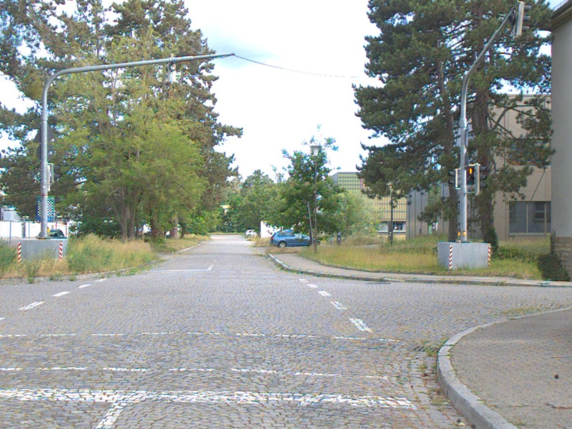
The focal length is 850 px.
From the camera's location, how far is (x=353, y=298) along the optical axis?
18408 millimetres

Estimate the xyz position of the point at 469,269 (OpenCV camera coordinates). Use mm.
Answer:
(6161, 1758, 28846)

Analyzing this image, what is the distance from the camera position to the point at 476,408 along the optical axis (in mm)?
7350

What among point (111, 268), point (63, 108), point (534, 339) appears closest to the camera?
point (534, 339)

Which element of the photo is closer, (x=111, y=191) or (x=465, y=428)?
(x=465, y=428)

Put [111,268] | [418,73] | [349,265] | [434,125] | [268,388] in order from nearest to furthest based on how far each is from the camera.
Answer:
[268,388] → [111,268] → [349,265] → [434,125] → [418,73]

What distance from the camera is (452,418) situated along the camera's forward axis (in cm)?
729

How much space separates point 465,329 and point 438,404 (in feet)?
20.3

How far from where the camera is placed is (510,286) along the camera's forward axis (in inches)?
914

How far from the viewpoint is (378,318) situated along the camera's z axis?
14895 mm

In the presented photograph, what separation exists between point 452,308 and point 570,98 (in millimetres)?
30053

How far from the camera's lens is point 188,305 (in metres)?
16.7

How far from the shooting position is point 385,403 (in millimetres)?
7845

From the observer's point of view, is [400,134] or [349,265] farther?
[400,134]

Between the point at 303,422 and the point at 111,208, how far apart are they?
57358 mm

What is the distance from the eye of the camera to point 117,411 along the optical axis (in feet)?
23.9

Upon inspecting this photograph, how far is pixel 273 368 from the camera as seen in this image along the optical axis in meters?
9.61

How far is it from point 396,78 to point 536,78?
23.1 ft

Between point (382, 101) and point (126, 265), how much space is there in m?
19.8

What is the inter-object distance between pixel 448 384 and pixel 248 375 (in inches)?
82.3

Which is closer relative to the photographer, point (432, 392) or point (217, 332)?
point (432, 392)

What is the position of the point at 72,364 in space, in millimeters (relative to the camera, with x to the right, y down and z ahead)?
(-2414, 1614, 9543)

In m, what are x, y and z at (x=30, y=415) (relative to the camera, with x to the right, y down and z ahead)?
(-2.13, 1.60, 7.01)
